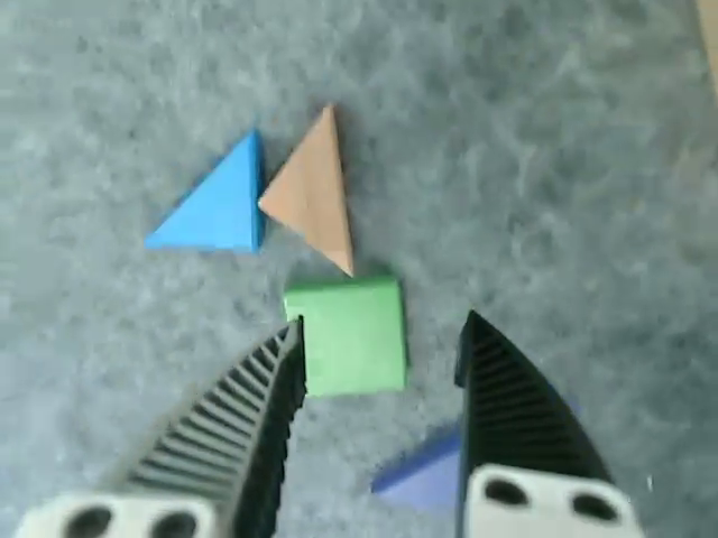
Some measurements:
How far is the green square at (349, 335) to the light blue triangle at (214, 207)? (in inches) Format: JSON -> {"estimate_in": 2.2}
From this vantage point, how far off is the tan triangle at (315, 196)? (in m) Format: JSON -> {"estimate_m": 0.144}
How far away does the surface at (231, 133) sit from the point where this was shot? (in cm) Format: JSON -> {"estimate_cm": 14.9}
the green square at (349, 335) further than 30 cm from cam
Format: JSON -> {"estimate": false}
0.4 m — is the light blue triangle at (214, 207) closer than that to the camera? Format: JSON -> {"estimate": true}
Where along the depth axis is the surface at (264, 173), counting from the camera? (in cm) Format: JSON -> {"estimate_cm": 15.1}
